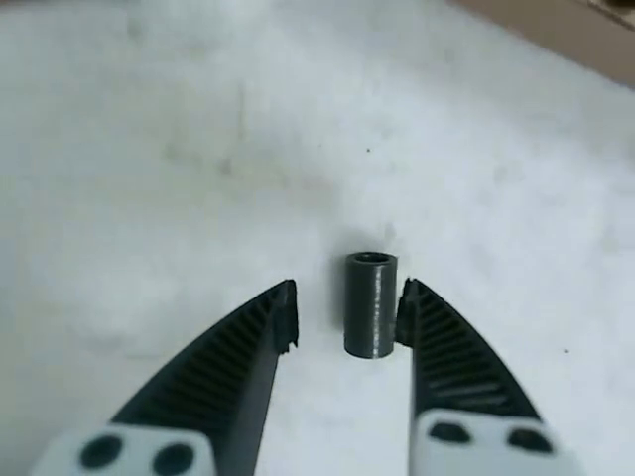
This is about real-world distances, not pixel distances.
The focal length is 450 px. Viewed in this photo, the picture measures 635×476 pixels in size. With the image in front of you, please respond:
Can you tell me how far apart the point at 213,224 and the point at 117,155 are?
0.041m

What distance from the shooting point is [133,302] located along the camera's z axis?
0.166 m

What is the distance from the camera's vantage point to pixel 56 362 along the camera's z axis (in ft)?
0.555

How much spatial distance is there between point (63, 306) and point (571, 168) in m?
0.192

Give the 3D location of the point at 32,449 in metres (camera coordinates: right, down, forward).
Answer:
(-0.115, 0.083, 0.174)

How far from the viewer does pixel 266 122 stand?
158mm

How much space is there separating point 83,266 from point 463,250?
0.457 ft

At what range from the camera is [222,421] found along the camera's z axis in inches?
3.29

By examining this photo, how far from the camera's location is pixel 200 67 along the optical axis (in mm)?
155

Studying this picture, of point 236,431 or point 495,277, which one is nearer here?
point 236,431

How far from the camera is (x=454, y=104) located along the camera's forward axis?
0.158m

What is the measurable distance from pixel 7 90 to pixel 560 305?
0.214 metres

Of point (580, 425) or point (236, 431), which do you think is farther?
point (580, 425)

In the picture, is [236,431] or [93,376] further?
[93,376]

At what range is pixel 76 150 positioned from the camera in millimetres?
158

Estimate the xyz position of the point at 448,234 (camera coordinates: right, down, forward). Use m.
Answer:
(0.045, -0.001, 0.164)

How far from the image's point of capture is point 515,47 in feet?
0.510

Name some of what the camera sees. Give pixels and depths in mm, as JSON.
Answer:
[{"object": "small black sleeve", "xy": [370, 306], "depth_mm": 150}, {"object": "counter", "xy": [198, 150], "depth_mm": 159}]
